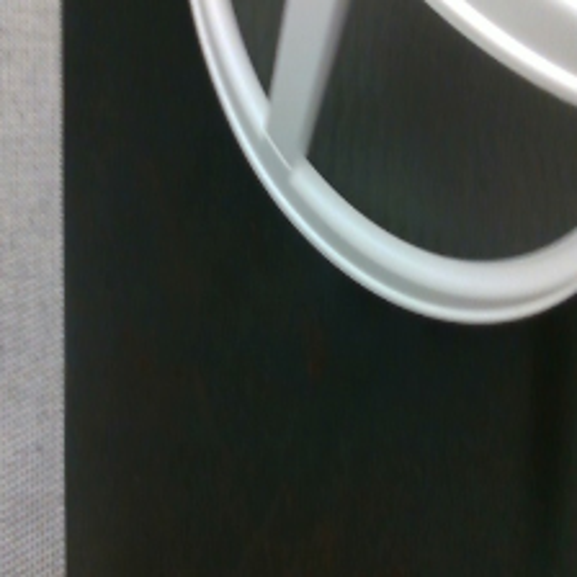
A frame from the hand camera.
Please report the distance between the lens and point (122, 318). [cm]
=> 31.7cm
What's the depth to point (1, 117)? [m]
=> 0.327m
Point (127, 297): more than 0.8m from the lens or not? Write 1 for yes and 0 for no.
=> 0
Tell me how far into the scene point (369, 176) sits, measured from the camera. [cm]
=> 33.4cm
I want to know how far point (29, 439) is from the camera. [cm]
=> 29.8cm
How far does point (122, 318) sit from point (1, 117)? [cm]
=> 9.4cm
